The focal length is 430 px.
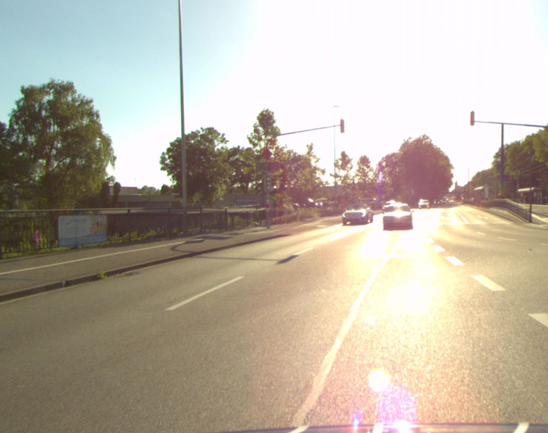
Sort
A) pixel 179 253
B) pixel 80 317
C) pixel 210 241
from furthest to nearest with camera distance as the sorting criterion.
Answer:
pixel 210 241
pixel 179 253
pixel 80 317

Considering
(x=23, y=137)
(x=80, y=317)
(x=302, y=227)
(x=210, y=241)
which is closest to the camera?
(x=80, y=317)

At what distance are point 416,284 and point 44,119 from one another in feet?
163

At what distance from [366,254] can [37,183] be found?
4388 centimetres

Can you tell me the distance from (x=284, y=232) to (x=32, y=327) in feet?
57.4

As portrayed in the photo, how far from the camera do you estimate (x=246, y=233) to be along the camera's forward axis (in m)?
24.4

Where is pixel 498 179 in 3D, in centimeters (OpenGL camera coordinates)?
(2334, 388, -4018)

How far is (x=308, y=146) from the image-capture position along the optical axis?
4489 cm

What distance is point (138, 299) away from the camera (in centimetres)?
877

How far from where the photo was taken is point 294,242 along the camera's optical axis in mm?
18814

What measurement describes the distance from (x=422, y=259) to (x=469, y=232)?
9.88m

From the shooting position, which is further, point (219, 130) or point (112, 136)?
point (219, 130)

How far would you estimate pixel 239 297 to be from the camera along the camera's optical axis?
27.7 ft

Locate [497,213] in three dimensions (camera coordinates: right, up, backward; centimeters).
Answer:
(2011, 21, -3490)

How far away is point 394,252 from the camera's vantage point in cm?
1359

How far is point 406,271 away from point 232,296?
157 inches

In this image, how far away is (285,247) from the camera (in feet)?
56.3

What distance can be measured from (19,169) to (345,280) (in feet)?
158

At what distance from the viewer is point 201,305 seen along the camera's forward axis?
7848 mm

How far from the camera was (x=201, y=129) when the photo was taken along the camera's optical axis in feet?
242

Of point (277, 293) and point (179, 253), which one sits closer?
point (277, 293)

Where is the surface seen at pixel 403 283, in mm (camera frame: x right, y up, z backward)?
(2696, -1393, -8405)

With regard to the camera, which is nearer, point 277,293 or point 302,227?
point 277,293
